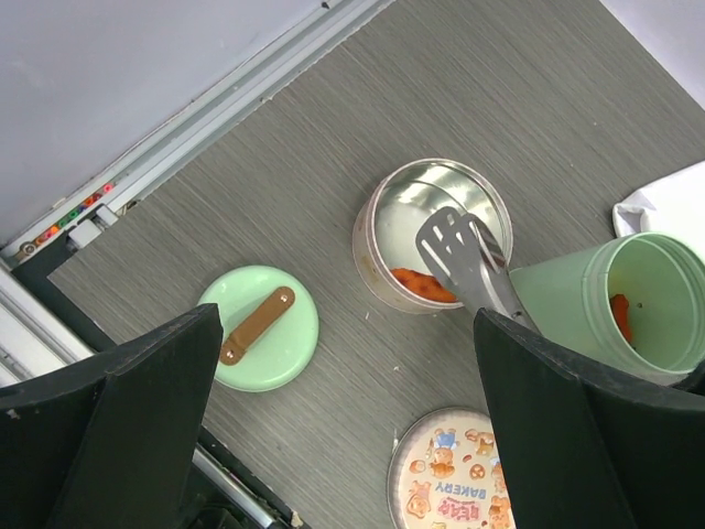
**Question:** how much left or right till im lined up with the mint lid seen at [259, 328]
A) right by 7.4 centimetres
B) left by 7.4 centimetres
**Answer:** B)

**Question:** Test item: indicate whether the round metal tin seen at [402, 226] is located left or right of the gripper.
A) right
B) left
**Answer:** A)

**Question:** Determine how far the end effector tips are from the mint-green lunch box tub seen at [639, 309].
A) 19.9 centimetres
B) 11.4 centimetres
C) 34.7 centimetres
**Answer:** C)

**Question:** Measured only along the gripper's pointing direction, how far away from the fingertips is the round metal tin seen at [402, 226]?
A) 10.5 centimetres
B) 48.9 centimetres
C) 4.8 centimetres
D) 22.6 centimetres
**Answer:** D)

**Question:** Is the mint lid seen at [259, 328] still farther away than 6.5 centimetres along the line the tool tip is pointing?
A) Yes
B) No
**Answer:** A)

